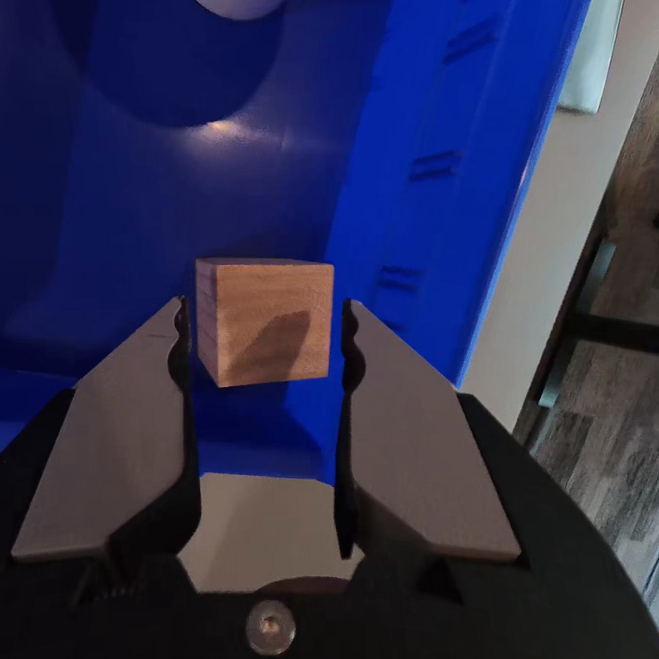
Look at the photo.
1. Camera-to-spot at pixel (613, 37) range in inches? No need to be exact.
about 11 inches
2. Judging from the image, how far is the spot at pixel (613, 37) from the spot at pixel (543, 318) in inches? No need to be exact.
about 7 inches
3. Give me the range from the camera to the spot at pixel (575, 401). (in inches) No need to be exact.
about 64 inches
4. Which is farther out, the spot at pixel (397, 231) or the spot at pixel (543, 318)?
the spot at pixel (543, 318)
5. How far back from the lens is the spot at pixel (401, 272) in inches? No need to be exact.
about 7 inches
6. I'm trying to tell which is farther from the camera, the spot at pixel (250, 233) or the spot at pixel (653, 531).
the spot at pixel (653, 531)
